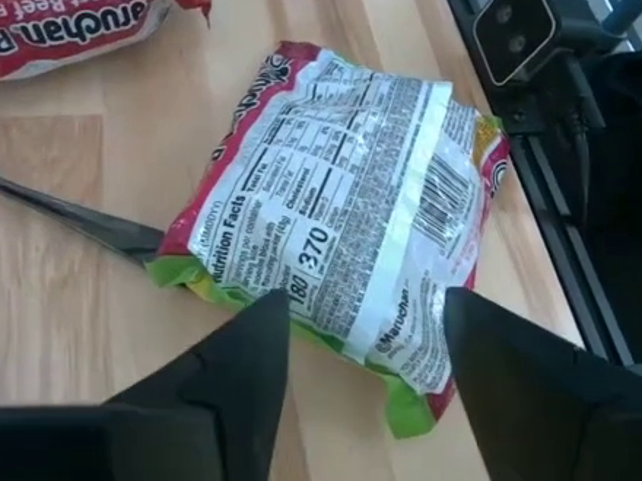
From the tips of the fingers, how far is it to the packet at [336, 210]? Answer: 4.5 cm
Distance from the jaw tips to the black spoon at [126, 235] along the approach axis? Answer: 6.3 cm
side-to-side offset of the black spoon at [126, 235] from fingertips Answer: 8.5 cm to the left
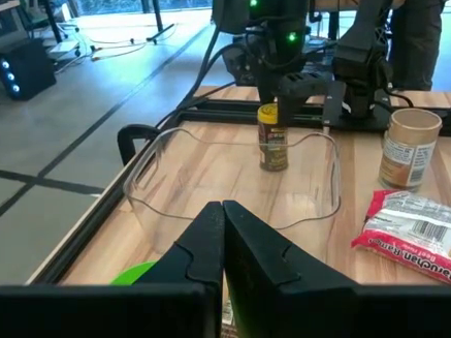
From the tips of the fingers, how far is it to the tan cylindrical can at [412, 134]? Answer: 42.8 cm
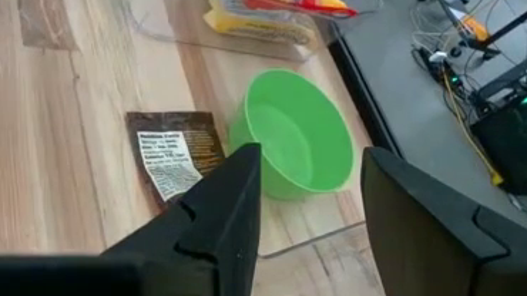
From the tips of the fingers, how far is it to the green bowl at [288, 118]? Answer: 34.9 cm
